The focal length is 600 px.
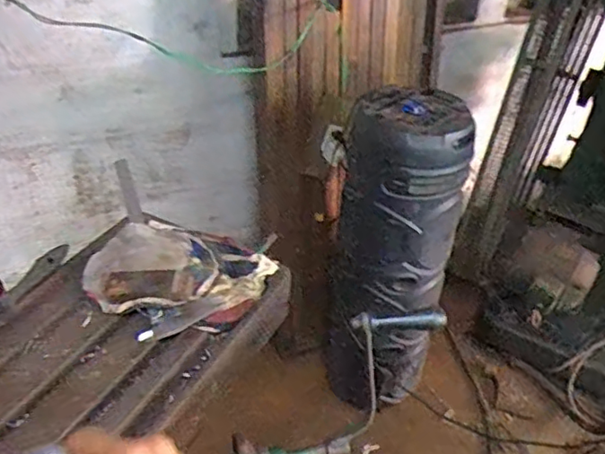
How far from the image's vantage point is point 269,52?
151.3 cm

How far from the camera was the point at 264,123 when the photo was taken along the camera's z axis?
5.697 ft

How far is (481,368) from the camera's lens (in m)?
1.844

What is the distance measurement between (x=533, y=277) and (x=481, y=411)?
17.78 inches

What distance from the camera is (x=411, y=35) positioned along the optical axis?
1651 mm

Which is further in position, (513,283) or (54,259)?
(513,283)

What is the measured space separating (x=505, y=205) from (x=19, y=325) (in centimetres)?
141.5

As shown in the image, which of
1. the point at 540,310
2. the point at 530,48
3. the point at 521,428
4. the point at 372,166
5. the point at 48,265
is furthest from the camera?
the point at 521,428

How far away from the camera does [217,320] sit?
713mm

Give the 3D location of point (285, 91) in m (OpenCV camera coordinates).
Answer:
(-0.045, -0.369, 1.650)

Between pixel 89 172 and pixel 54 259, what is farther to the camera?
pixel 89 172

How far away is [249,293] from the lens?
761 mm

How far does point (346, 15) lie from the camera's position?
158.4 cm

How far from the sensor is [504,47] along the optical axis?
2.079 m

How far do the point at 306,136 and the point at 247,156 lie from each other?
191 mm

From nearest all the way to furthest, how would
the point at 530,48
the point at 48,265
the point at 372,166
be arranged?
the point at 48,265, the point at 372,166, the point at 530,48

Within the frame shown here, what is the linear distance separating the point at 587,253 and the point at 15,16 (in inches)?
59.42

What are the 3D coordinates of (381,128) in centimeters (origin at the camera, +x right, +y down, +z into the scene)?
(18.1, -22.7, 139.0)

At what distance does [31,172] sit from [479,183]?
3.977 feet

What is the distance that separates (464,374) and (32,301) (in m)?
1.451

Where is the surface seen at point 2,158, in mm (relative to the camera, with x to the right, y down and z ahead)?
(-756, -173, 1532)

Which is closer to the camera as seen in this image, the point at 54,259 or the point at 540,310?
the point at 54,259

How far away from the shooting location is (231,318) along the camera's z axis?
2.363 feet
